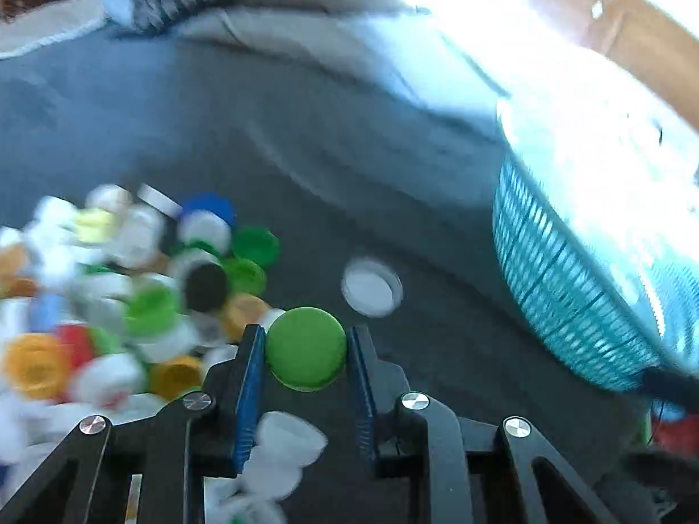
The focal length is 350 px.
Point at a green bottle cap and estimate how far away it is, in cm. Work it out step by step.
Location: (305, 344)
Opposite edges: (306, 307), (306, 390)
Size in the image = 390 - 307 = 83 px
Actual size ≈ 2.9 cm
Depth = focal length * actual size / size in the image = 350 * 2.9 / 83 = 12.2 cm
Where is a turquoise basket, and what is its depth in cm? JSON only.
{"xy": [567, 295], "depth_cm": 18.0}
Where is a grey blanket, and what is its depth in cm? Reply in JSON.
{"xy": [346, 170], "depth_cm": 33.1}
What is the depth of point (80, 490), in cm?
4.6
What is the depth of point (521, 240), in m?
0.220
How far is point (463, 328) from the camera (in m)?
0.229
